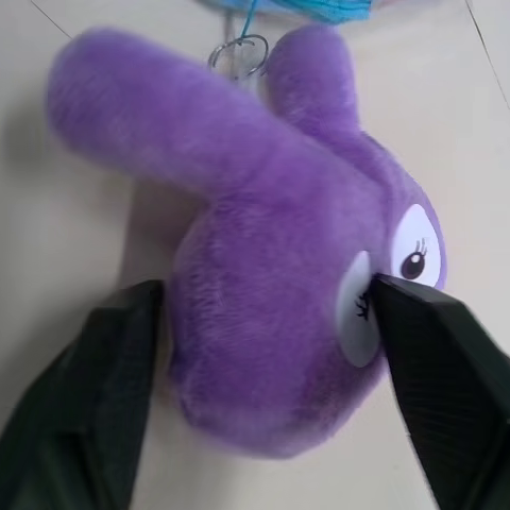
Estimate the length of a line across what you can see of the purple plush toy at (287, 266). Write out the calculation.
Real size ≈ 8.4 cm
Edges: (193, 62), (353, 409)
Apparent size = √((353 - 193)² + (409 - 62)²) = 382 px
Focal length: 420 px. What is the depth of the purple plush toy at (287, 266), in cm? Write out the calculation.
Distance from the camera = focal length · real size / apparent size = 420 · 8.4 / 382 = 9.2 cm
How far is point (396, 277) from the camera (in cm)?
9.8
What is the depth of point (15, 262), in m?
0.096
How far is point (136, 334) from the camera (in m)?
0.075
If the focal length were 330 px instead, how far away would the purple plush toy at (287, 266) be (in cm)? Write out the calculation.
Distance from the camera = focal length · real size / apparent size = 330 · 8.4 / 382 = 7.3 cm
